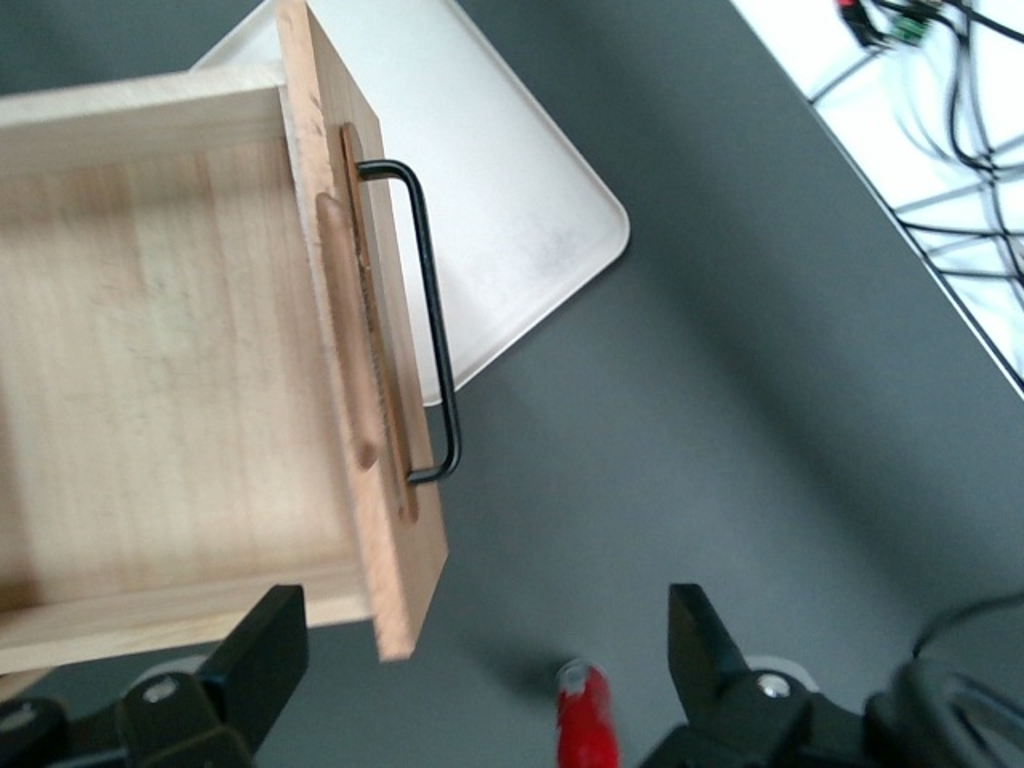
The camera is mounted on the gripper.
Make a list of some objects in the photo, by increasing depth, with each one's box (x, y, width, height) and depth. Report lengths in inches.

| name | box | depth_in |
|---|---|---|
| wooden drawer | [0, 0, 446, 672] | 14.8 |
| red marker | [557, 659, 64, 109] | 19.6 |
| white tray | [197, 0, 432, 403] | 22.3 |

